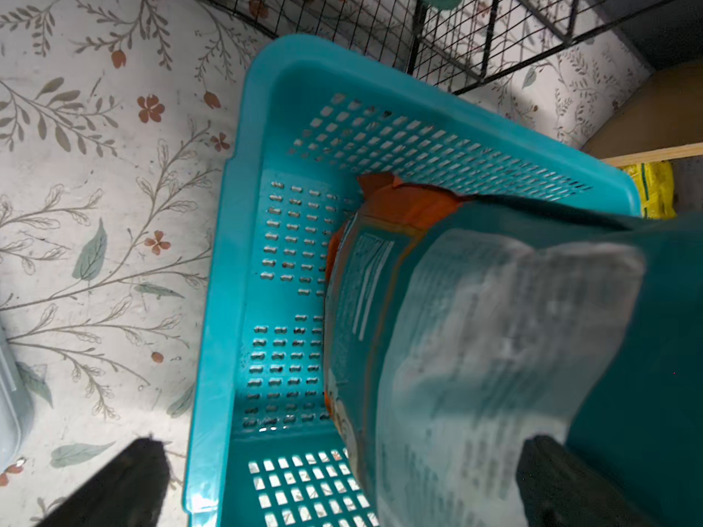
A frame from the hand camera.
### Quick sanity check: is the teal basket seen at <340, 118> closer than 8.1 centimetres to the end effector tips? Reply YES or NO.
NO

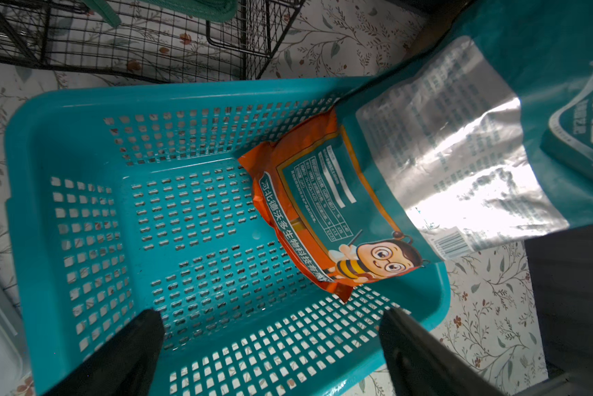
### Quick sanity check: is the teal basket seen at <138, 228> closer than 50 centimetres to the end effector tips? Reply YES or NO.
YES

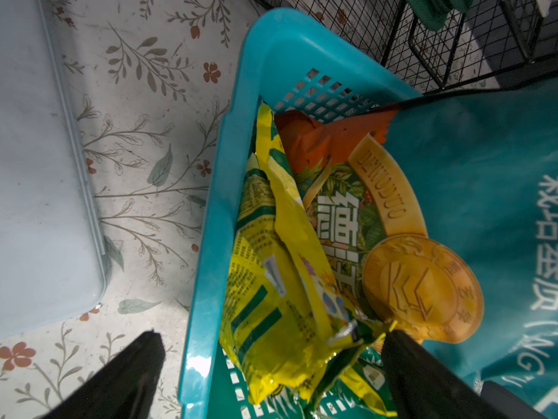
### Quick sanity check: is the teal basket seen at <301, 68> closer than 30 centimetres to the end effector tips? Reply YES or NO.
YES

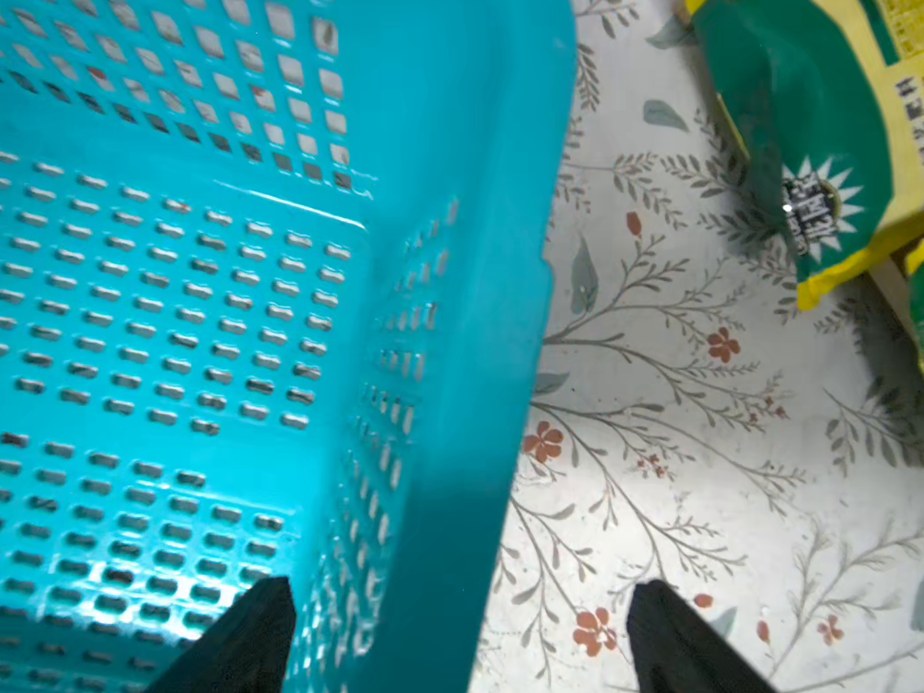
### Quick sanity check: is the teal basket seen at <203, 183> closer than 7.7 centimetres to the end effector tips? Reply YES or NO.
NO

